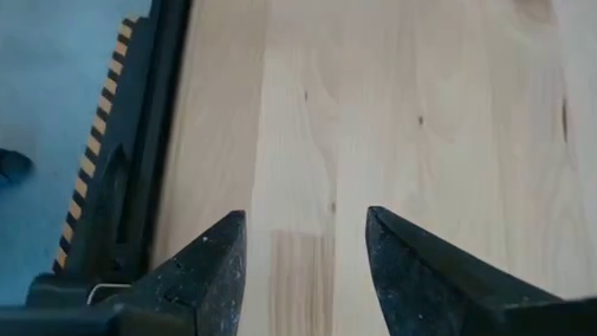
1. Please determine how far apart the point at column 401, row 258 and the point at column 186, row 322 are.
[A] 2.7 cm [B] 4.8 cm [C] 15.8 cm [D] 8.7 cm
B
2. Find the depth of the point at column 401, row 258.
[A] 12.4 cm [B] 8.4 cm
B
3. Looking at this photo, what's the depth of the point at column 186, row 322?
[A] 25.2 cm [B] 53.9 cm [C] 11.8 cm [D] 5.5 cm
D
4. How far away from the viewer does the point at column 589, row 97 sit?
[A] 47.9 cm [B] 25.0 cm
B
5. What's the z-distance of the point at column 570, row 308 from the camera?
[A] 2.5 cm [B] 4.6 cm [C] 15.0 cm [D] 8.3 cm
B
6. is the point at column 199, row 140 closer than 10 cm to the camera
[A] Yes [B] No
B
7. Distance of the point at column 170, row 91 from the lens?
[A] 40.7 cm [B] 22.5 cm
B
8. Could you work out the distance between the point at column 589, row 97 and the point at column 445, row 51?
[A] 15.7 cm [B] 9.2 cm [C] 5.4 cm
B
